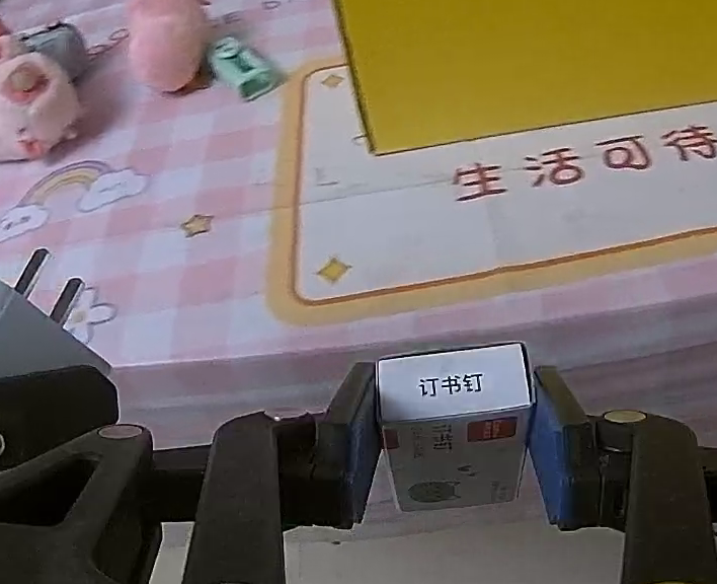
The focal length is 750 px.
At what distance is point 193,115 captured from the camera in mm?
452

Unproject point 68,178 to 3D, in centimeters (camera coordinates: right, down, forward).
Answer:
(-17.8, -6.4, 43.6)

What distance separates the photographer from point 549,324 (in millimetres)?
300

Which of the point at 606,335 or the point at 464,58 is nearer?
the point at 606,335

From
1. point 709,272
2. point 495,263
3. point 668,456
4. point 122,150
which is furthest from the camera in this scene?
point 122,150

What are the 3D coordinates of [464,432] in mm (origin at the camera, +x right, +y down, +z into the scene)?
(18, 25, 131)

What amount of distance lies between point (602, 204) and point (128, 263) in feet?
0.766

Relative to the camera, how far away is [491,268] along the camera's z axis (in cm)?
32.3

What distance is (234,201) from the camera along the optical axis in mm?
387

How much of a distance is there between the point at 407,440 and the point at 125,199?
0.319 meters

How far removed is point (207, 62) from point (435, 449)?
0.418m

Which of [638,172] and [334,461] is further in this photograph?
[638,172]

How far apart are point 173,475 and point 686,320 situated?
0.261 m

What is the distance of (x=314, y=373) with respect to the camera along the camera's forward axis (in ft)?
1.058

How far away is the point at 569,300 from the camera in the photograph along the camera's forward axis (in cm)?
30.3

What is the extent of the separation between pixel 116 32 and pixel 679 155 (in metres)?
0.439

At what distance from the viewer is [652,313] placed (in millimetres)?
295

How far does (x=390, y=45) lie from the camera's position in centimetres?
33.8

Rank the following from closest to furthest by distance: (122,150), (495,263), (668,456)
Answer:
(668,456) < (495,263) < (122,150)

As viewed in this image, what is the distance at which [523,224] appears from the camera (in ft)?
1.102

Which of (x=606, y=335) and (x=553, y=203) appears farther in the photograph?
(x=553, y=203)

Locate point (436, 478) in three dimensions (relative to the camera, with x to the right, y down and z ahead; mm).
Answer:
(14, 36, 142)

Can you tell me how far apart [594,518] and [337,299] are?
0.778ft
